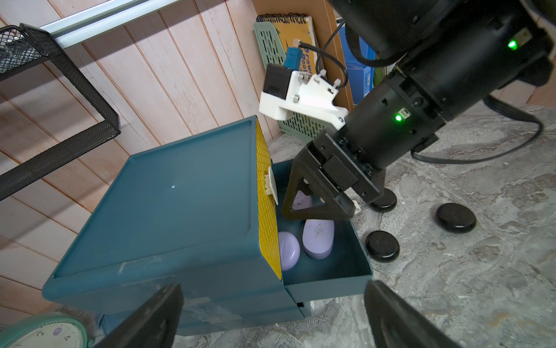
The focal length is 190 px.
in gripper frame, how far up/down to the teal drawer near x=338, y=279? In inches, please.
down by 3.2 in
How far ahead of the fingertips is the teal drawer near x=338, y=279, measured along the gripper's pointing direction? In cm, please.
about 6.6 cm
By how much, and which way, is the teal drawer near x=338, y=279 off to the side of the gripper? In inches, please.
right by 2.5 in
